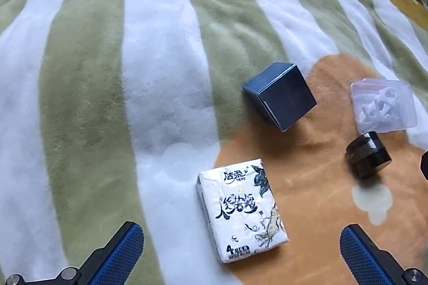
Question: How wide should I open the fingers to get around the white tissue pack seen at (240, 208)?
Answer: 5 cm.

